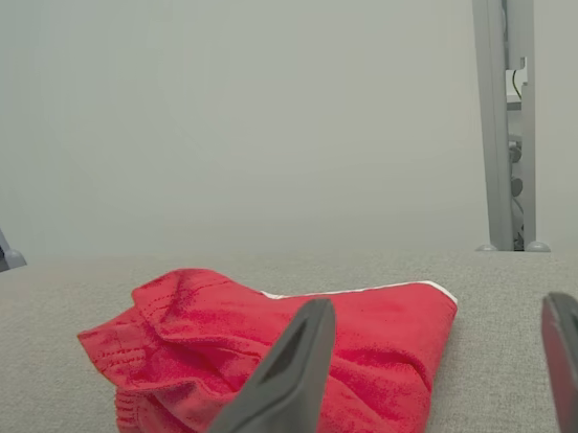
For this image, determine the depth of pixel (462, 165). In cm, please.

71.6 cm

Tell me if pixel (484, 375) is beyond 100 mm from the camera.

yes

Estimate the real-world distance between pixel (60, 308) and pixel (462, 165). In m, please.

0.508 m

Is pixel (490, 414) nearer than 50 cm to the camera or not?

yes

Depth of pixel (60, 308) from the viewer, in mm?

521 mm

